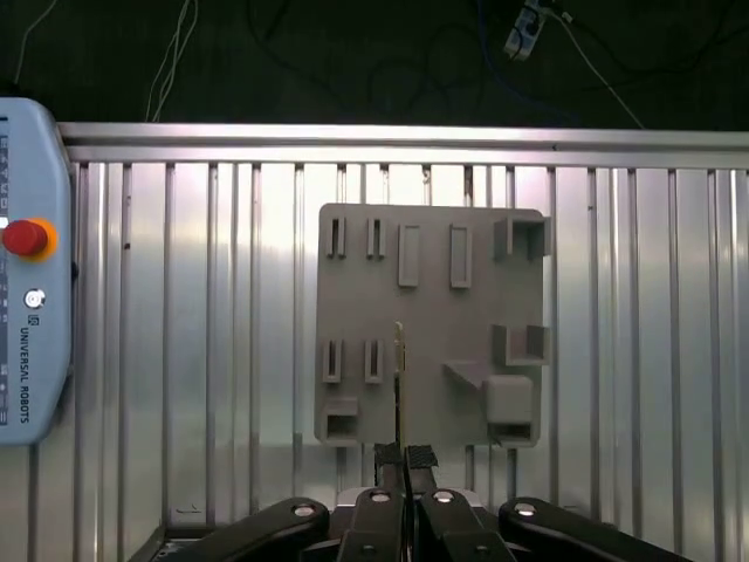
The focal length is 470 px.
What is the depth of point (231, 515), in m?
0.42
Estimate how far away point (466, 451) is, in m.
0.43
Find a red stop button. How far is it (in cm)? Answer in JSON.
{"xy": [25, 237], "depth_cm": 37.0}
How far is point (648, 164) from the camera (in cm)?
44.4
